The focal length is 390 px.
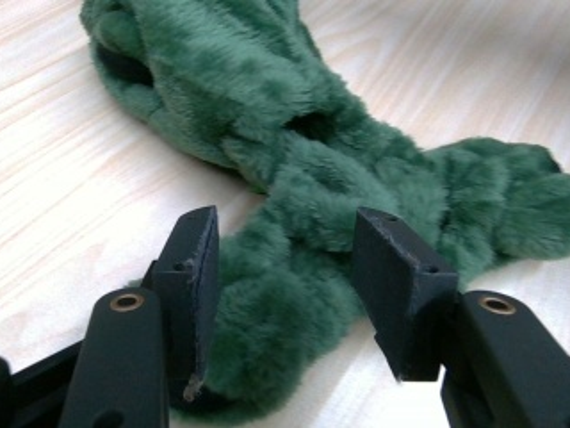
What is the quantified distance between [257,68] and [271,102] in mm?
16

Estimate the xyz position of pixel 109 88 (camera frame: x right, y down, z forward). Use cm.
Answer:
(-9.0, -6.4, 19.0)

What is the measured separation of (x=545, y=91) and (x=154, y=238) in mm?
250

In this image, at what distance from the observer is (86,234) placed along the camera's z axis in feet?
0.533

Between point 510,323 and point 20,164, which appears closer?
point 510,323

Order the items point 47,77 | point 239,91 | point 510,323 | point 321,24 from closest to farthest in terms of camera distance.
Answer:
point 510,323 < point 239,91 < point 47,77 < point 321,24

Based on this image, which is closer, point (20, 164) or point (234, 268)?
point (234, 268)

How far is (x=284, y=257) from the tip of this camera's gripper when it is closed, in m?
0.029

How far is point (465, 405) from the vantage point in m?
0.065

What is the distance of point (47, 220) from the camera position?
0.163m

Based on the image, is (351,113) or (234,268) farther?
(351,113)

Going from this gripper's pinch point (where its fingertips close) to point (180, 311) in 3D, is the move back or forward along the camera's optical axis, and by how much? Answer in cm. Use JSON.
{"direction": "back", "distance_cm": 4.2}

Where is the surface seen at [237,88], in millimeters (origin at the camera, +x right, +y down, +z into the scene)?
(-19, -50, 153)

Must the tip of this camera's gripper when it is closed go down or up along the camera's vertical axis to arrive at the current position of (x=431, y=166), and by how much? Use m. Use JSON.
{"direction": "up", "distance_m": 0.028}

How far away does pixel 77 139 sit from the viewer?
0.186 m

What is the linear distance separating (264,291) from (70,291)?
0.082 metres

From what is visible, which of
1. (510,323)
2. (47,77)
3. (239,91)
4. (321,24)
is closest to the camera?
(510,323)

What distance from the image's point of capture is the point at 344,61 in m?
0.243

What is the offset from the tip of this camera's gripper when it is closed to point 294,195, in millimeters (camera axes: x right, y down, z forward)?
(3, -15, 31)

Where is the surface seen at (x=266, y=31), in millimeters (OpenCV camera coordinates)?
(-8, -77, 163)

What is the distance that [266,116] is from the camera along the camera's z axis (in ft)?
0.499

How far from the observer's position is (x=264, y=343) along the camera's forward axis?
0.123 metres

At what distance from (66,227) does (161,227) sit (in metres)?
0.041

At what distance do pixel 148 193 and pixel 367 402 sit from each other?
12.7 cm

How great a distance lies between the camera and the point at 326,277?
0.132m

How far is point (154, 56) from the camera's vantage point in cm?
15.9
